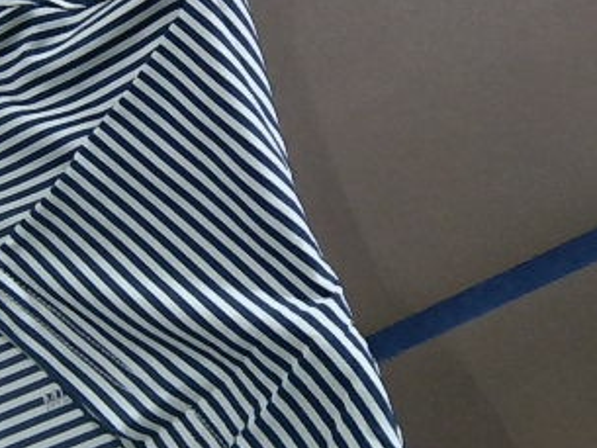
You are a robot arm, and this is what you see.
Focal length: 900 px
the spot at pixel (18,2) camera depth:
357 millimeters
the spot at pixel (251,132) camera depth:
326 millimeters
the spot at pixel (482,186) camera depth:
318 millimeters
